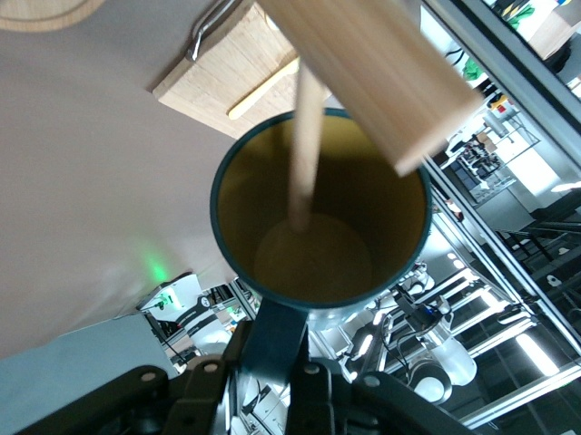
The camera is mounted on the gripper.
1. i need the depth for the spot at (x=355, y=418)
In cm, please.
10.6
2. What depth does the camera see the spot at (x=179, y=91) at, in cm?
42.2
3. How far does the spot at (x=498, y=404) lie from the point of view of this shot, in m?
1.437
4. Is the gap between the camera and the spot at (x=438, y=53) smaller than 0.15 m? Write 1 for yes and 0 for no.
1
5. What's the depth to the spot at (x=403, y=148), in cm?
7.5
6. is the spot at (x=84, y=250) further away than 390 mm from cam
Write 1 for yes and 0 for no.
1
